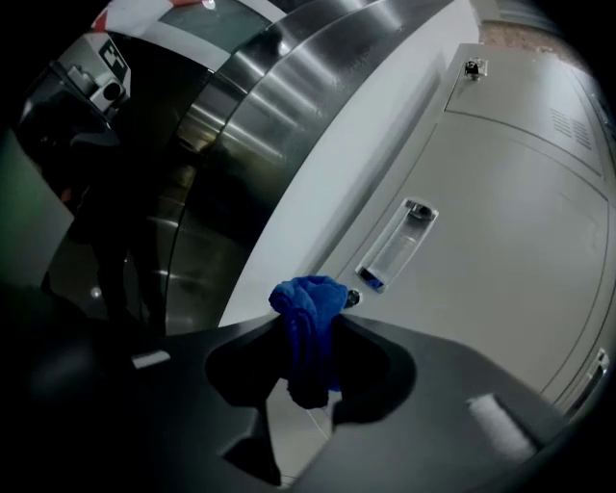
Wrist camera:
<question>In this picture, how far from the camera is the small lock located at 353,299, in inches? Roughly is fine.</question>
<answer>6</answer>
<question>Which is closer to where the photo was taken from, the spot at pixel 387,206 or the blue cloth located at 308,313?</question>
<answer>blue cloth located at 308,313</answer>
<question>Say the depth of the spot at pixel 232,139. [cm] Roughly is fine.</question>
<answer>9</answer>
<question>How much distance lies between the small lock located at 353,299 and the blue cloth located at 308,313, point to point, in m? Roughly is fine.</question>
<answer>0.09</answer>
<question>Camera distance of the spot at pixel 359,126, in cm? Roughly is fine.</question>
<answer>18</answer>
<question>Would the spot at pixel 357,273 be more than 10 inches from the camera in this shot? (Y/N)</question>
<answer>N</answer>
